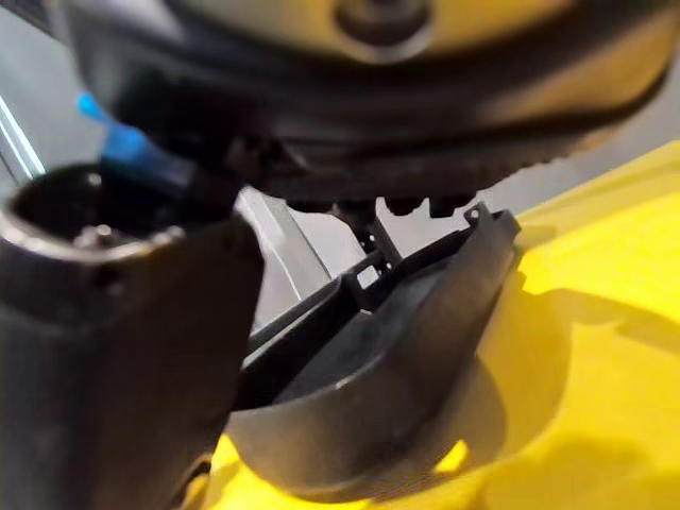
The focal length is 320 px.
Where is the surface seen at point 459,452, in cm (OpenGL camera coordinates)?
(3.8, -6.6, -11.1)

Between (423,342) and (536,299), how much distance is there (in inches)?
3.45

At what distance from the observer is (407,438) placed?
122 millimetres

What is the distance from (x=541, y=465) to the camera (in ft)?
0.30

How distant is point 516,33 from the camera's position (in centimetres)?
4.2

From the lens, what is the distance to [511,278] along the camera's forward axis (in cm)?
21.7

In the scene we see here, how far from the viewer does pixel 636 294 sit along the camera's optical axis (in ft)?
0.45

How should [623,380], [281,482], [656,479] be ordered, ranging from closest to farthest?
[656,479]
[623,380]
[281,482]

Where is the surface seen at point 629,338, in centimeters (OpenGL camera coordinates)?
(10.1, -2.8, -11.5)

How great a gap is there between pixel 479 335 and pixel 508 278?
7.2 centimetres

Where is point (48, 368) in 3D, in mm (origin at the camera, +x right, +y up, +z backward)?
(-38, -13, -40)

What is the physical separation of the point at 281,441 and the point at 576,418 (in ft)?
0.35

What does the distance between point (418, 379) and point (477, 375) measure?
0.04 metres

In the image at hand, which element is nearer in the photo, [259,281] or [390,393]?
[259,281]

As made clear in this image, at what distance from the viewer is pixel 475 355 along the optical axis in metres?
0.15

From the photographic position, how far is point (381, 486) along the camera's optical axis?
0.385ft

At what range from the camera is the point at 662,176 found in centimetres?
24.1

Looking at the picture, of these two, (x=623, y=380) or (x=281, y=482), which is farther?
(x=281, y=482)

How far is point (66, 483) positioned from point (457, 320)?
0.14m

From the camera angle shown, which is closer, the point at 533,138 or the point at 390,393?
the point at 533,138

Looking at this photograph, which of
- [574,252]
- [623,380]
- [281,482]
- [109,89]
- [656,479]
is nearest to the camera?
[109,89]

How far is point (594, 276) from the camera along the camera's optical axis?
6.60 inches

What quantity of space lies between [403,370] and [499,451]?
3.8 centimetres
